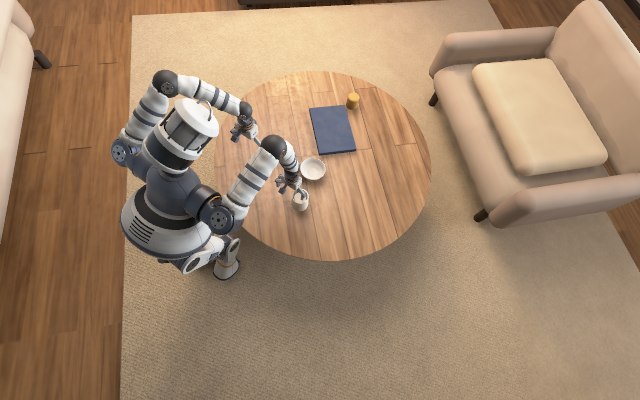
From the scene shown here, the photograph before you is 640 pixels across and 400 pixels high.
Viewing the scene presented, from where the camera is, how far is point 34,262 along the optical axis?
77.79 inches

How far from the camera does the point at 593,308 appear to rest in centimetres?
214.9

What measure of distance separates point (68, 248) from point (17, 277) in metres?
0.288

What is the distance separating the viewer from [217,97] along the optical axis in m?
1.174

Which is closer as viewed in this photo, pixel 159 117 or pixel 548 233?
pixel 159 117

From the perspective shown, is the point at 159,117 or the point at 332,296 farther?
the point at 332,296

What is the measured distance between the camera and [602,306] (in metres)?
2.159

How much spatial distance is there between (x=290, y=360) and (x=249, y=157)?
115.2 cm

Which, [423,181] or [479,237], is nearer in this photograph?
[423,181]

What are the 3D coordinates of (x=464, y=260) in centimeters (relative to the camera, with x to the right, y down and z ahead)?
(94.6, 39.6, 220.0)

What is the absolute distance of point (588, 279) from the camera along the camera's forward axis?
2.225 m

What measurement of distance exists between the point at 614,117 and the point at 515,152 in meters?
0.649

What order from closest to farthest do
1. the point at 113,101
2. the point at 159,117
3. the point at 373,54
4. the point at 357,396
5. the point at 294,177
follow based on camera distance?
the point at 159,117 < the point at 294,177 < the point at 357,396 < the point at 113,101 < the point at 373,54

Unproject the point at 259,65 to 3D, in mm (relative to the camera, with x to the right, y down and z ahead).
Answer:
(-488, -1085, 2710)

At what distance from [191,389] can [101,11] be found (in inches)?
118.78

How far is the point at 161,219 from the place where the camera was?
1.151 meters

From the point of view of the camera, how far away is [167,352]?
6.009ft

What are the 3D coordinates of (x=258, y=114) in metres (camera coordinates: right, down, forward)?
(-0.364, -0.506, 1.987)

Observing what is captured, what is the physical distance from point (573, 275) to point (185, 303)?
2476mm

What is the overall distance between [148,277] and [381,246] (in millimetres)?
1368

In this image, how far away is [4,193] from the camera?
187.5 centimetres

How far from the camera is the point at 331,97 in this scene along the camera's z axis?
6.850 ft

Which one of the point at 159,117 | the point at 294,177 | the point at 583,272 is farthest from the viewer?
the point at 583,272
